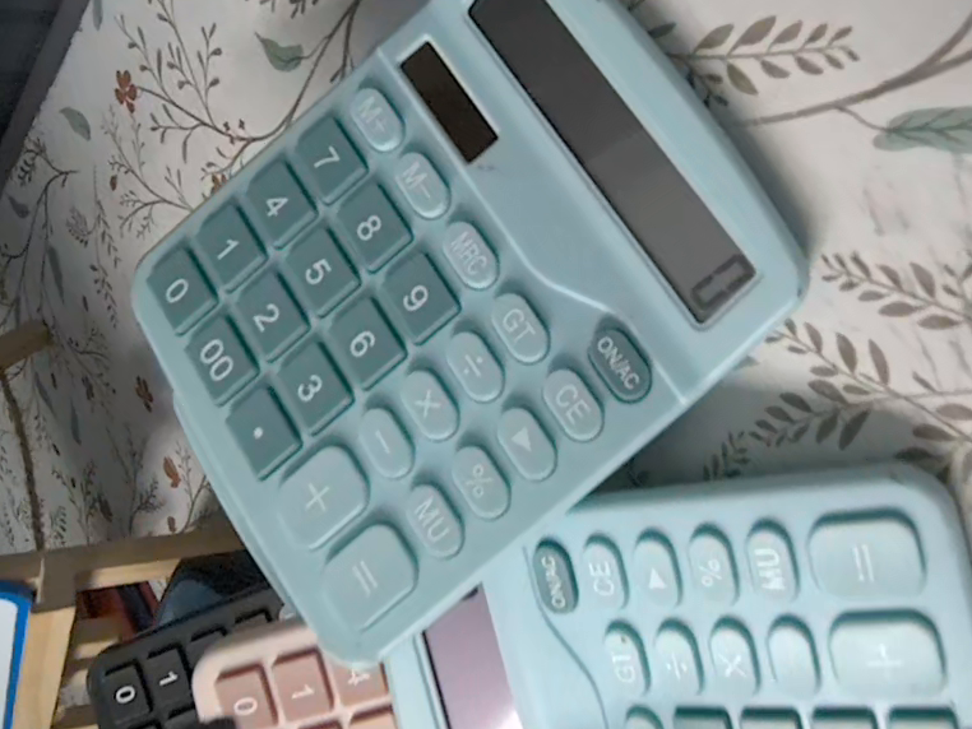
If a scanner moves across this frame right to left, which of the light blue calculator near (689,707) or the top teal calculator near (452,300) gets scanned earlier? The light blue calculator.
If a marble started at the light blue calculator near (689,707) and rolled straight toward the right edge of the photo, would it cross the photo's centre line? No.
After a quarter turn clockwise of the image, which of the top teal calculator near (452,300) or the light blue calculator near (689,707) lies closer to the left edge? The light blue calculator.
